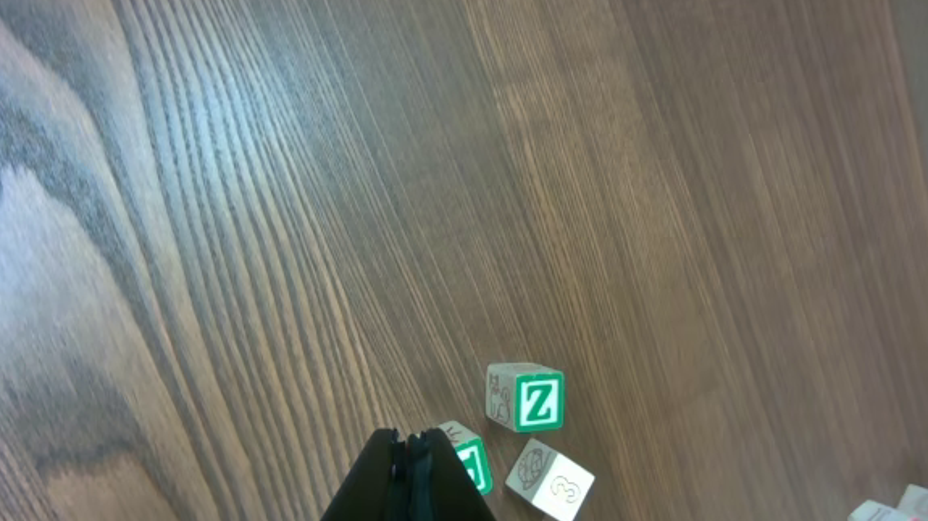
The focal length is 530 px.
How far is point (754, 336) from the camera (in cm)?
36.9
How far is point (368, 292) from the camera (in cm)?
27.1
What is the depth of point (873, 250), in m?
0.415
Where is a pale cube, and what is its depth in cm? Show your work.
Location: (557, 479)
Opposite edges: (517, 462), (583, 501)
Size in the image = √((583 − 517)² + (501 − 462)²) = 77 px
Real size ≈ 4.0 cm
Depth = focal length × real size / size in the image = 530 × 4.0 / 77 = 27.5 cm
